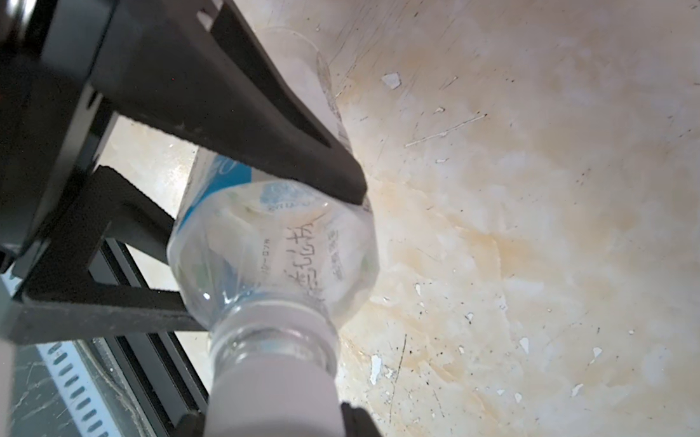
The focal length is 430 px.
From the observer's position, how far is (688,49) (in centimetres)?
31.1

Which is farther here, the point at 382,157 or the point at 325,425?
the point at 382,157

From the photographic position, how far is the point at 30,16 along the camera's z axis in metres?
0.068

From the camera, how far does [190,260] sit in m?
0.107

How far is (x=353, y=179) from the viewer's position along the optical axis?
4.75 inches

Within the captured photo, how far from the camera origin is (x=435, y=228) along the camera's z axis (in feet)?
1.084

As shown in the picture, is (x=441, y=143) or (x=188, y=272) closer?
(x=188, y=272)

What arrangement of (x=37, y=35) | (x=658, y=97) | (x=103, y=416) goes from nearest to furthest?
(x=37, y=35) → (x=658, y=97) → (x=103, y=416)

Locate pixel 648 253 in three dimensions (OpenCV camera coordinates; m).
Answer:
(0.189, 0.020, 0.322)

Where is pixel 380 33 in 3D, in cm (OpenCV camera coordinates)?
(2.0, -13.0, 32.2)

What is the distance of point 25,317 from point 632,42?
1.195 ft

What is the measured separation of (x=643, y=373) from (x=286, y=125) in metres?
0.324

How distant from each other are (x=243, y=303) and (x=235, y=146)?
3.4 cm

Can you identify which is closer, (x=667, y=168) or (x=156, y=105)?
(x=156, y=105)

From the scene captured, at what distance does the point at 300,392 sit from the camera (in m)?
0.084

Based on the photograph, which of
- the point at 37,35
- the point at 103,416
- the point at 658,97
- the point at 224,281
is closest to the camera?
the point at 37,35

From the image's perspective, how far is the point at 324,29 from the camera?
32.5 centimetres

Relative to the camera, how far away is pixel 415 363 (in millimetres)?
339

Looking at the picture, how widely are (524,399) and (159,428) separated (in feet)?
0.956

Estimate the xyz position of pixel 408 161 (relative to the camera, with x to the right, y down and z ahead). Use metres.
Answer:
(0.040, -0.041, 0.328)

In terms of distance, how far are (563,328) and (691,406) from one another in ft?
0.274

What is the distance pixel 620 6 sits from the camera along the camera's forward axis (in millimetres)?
311

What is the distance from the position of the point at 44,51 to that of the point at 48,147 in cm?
1.9
